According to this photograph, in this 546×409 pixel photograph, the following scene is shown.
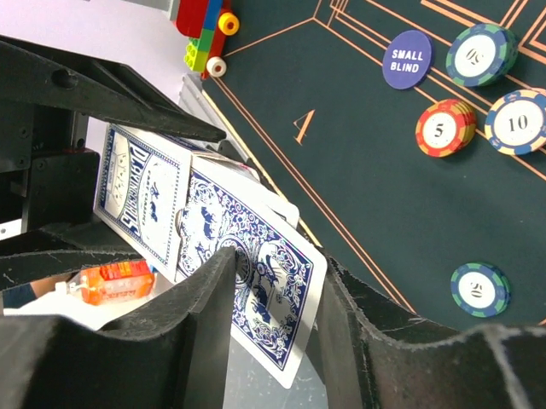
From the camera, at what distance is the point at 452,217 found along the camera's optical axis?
0.288m

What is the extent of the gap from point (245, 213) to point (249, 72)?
16.36 inches

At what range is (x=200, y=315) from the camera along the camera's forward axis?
0.080 meters

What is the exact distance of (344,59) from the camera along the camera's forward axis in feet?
1.217

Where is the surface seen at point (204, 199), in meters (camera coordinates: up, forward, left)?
(0.002, 0.156, 0.029)

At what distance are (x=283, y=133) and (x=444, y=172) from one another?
0.712 feet

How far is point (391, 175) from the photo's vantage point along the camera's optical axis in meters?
0.333

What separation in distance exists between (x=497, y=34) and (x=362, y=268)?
8.88 inches

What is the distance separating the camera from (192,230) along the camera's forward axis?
164 mm

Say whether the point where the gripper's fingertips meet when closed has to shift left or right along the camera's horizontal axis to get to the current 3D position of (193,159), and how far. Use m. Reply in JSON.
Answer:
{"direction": "left", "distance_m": 0.034}

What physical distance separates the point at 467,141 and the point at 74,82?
252 mm

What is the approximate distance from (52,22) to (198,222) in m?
0.533

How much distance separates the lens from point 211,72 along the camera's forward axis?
555mm

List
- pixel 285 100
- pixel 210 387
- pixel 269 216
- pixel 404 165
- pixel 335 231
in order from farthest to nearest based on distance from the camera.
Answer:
pixel 285 100, pixel 335 231, pixel 404 165, pixel 269 216, pixel 210 387

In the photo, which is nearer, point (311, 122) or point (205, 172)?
point (205, 172)

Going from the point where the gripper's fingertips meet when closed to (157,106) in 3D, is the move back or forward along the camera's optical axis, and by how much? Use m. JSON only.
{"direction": "forward", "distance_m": 0.056}

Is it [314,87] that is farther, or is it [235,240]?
[314,87]

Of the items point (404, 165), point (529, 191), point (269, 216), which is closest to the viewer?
point (269, 216)

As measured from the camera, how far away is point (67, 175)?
0.210 meters

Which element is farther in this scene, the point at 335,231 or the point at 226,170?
the point at 335,231

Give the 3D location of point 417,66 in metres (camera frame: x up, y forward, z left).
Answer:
(0.112, 0.301, -0.118)

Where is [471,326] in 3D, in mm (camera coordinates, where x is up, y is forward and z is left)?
(-94, 280, -153)

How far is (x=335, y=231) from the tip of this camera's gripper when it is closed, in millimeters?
256

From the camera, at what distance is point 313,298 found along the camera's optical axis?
123 millimetres

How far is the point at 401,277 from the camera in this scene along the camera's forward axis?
330 mm

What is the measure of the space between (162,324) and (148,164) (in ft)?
0.400

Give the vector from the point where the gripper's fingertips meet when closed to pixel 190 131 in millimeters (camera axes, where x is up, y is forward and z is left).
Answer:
(66, 44, 42)
